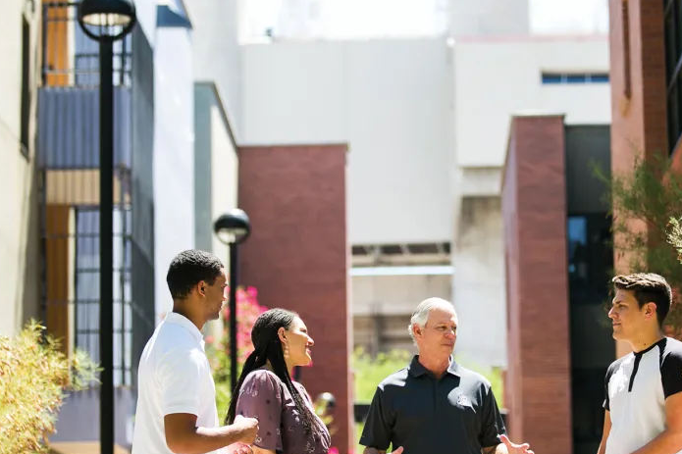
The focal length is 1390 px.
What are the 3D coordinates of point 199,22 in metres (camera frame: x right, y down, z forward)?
(-4.75, -6.92, 47.43)

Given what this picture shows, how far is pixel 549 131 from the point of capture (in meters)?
27.5

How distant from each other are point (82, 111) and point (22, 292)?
2.56 meters

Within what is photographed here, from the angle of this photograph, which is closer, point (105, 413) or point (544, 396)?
point (105, 413)

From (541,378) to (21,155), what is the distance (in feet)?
41.6

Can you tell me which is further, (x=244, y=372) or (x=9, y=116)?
(x=9, y=116)

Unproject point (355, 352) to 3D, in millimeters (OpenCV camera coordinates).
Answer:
(574, 4906, 54070)

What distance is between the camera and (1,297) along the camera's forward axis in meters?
16.4

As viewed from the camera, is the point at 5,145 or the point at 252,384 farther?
the point at 5,145

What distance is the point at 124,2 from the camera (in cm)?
1021

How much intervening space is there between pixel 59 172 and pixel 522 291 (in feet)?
37.0

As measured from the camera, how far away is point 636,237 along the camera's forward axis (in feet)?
35.2

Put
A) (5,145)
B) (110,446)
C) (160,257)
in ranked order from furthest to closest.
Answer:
(160,257) → (5,145) → (110,446)

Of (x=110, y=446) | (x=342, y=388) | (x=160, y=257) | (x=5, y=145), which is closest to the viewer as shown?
(x=110, y=446)

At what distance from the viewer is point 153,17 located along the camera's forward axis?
2462 centimetres

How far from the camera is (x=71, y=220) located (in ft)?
64.7

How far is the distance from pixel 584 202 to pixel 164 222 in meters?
8.89

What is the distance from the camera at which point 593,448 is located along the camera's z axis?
26.8m

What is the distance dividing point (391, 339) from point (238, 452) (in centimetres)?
4922

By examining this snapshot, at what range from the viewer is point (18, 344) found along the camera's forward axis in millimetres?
10515

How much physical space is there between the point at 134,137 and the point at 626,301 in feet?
43.5

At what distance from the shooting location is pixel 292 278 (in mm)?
34397

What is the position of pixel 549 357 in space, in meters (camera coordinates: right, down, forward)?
(4.06, 2.55, 26.83)
